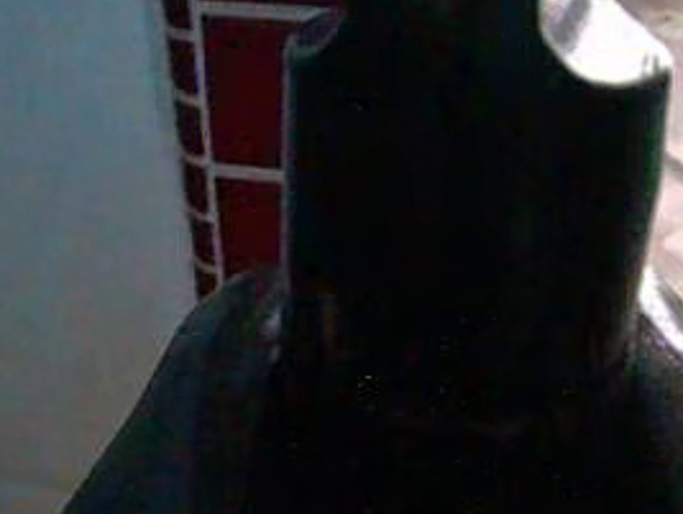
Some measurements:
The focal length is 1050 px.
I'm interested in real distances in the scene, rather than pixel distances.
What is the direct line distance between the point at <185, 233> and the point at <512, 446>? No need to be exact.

269 millimetres

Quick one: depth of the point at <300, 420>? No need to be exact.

72 millimetres

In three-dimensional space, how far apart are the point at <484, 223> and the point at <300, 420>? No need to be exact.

20 millimetres

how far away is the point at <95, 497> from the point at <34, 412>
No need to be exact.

352 millimetres

